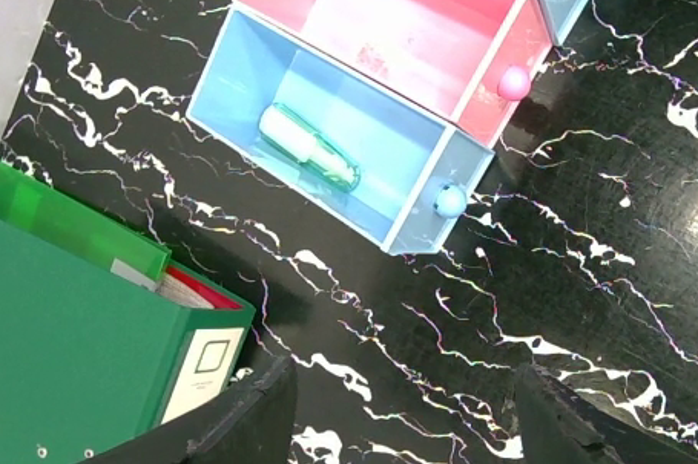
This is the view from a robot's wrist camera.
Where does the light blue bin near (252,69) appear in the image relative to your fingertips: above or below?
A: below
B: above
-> B
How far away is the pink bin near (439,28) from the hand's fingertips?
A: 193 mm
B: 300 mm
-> B
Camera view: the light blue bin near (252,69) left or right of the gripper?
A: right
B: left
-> B
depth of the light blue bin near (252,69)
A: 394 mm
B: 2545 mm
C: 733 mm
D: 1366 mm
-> A
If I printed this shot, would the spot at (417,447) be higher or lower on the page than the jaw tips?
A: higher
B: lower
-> B
